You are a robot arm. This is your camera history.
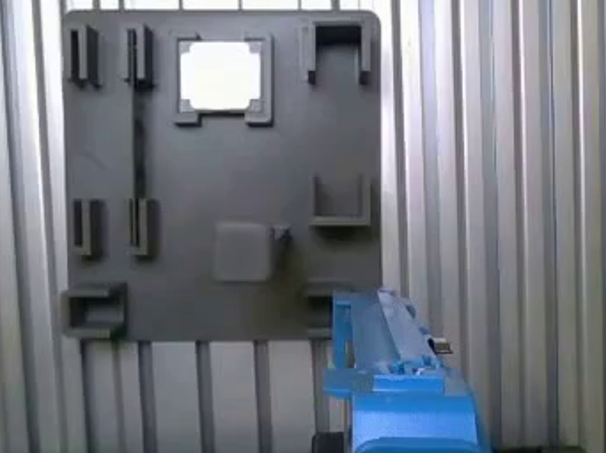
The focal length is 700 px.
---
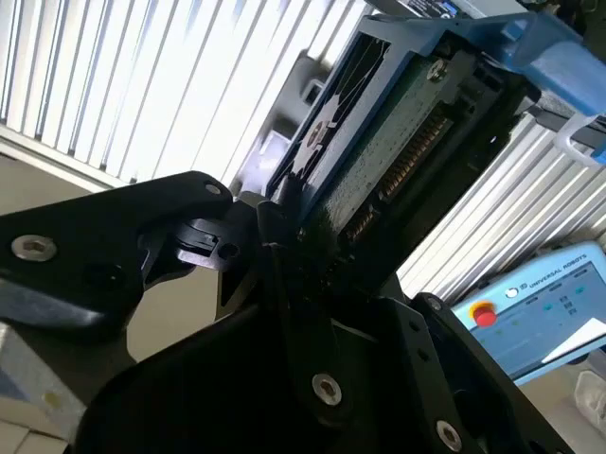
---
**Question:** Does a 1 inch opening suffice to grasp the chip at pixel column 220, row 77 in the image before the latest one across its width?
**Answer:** no

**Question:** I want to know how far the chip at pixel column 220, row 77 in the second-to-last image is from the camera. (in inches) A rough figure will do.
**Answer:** 18

